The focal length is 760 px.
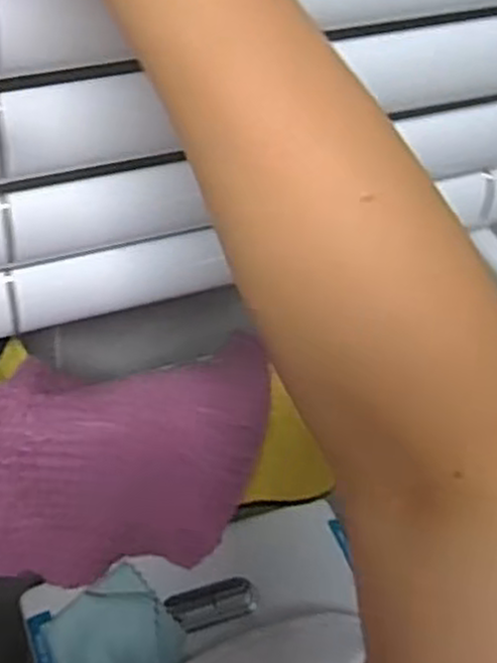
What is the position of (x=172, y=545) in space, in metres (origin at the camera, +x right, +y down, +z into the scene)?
(-0.052, 0.136, 0.500)

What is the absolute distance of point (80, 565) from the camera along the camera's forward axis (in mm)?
484

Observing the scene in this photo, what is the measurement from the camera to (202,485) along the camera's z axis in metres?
0.48

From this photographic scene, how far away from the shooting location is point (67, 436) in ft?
1.43

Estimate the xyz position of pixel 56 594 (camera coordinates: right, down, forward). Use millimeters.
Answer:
(-204, 275, 798)

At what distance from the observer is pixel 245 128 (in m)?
0.22

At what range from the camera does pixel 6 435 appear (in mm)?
425

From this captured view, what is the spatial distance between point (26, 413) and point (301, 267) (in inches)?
9.80

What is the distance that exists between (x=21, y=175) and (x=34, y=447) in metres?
0.16

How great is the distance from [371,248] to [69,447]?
0.26 metres

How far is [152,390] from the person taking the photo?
453 millimetres

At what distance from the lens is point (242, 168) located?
22.9cm

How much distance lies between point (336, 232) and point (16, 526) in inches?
12.08

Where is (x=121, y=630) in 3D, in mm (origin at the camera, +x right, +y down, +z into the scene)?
(-134, 301, 786)

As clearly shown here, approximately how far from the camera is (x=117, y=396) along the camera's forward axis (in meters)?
0.45

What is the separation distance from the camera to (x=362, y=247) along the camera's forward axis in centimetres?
23.3

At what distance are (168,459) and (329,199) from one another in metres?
0.27
